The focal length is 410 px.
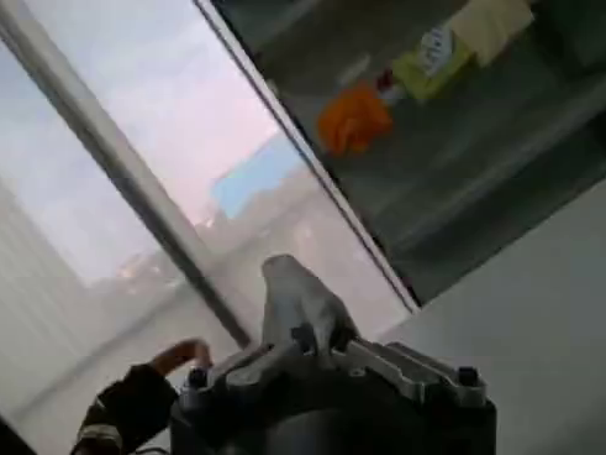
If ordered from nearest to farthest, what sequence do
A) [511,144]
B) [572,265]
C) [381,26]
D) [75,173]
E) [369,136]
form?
[572,265] → [369,136] → [511,144] → [381,26] → [75,173]

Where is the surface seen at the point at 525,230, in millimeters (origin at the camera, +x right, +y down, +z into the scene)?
(838, 12, 1548)

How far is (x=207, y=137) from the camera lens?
170.0cm

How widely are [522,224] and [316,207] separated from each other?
798mm

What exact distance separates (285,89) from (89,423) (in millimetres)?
1430

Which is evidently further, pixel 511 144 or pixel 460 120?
pixel 460 120

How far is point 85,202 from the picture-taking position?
174.2 centimetres

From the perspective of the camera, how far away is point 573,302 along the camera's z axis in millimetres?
458

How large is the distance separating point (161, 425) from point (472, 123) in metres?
1.651

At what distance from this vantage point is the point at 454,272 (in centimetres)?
155.8

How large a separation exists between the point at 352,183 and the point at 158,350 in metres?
1.174

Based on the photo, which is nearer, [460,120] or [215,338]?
[460,120]

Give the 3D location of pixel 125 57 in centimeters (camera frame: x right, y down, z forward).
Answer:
(-72.2, -68.8, 163.5)

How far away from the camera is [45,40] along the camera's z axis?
161.6cm

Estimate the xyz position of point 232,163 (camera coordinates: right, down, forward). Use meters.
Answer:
(-0.298, -0.267, 1.717)

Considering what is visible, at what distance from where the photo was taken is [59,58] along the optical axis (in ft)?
5.326

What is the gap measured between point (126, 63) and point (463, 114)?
52.58 inches

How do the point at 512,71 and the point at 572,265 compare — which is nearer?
the point at 572,265

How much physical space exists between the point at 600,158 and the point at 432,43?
0.882 m

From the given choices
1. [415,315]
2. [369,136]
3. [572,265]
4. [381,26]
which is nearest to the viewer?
[572,265]

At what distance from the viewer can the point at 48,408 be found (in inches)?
73.85

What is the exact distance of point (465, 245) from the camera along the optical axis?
1.543 m

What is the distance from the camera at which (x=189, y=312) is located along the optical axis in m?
1.834
